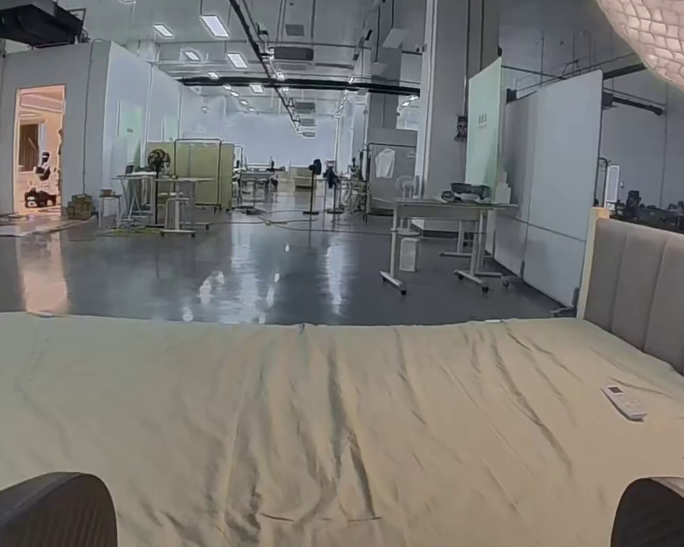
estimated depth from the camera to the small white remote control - 818 millimeters
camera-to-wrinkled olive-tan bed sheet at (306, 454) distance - 681 millimeters
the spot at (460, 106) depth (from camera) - 5935 millimeters
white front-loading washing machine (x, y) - white front-loading washing machine not found
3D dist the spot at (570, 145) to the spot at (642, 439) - 2874 millimeters
